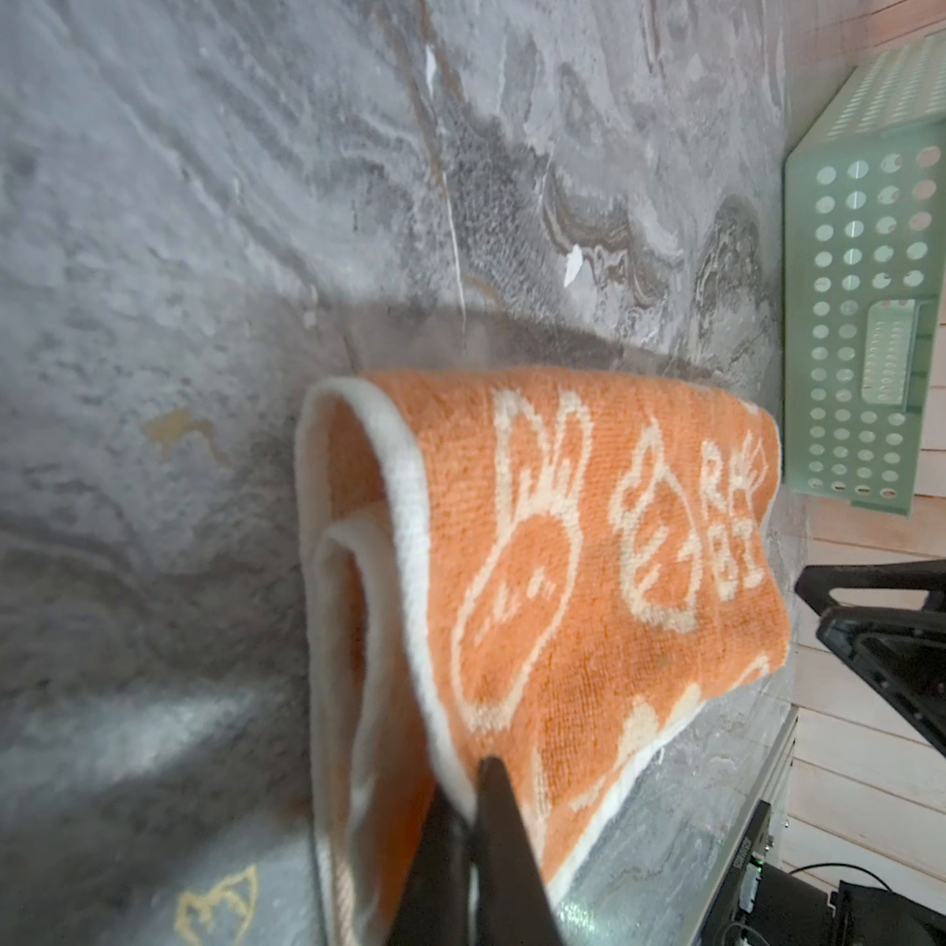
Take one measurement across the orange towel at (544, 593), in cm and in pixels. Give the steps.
Actual span: about 10.7 cm
Endpoints: (533, 369), (560, 896)
Span in the image = sqrt((560 - 533)^2 + (896 - 369)^2) = 528 px
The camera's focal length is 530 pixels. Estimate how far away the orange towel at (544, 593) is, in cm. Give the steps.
Distance from the camera = focal length * actual span / span in the image = 530 * 10.7 / 528 = 10.7 cm
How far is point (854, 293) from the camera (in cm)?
32.6
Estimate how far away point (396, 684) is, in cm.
8.7
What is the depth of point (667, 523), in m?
0.155
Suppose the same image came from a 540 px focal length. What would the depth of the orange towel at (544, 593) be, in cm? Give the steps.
Distance from the camera = focal length * actual span / span in the image = 540 * 10.7 / 528 = 10.9 cm
